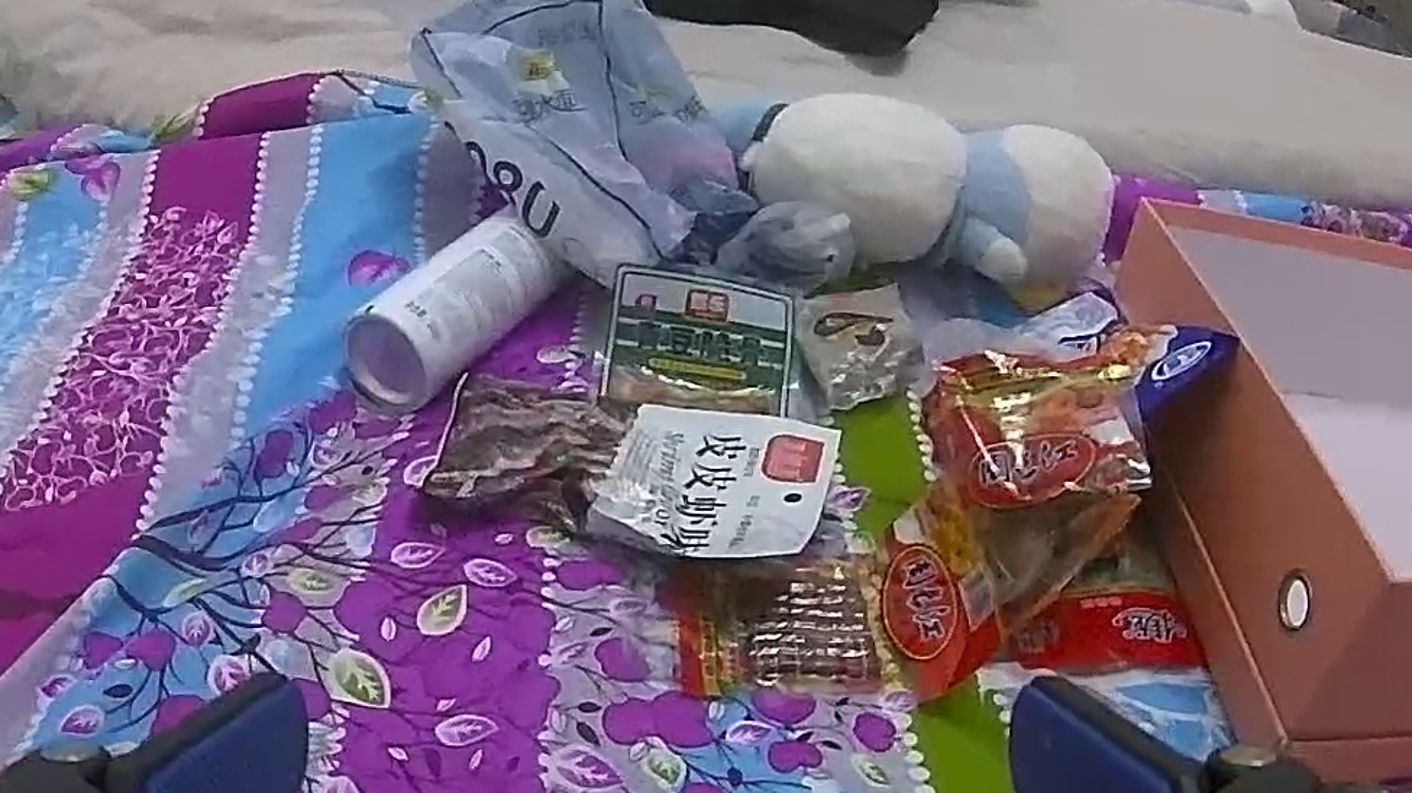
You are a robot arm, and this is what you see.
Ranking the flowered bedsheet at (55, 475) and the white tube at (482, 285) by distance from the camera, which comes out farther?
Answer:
The white tube.
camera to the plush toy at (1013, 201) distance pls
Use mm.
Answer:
631 mm.
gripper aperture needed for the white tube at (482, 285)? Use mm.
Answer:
56 mm.
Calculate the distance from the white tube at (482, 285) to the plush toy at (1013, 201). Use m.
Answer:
0.323 m.
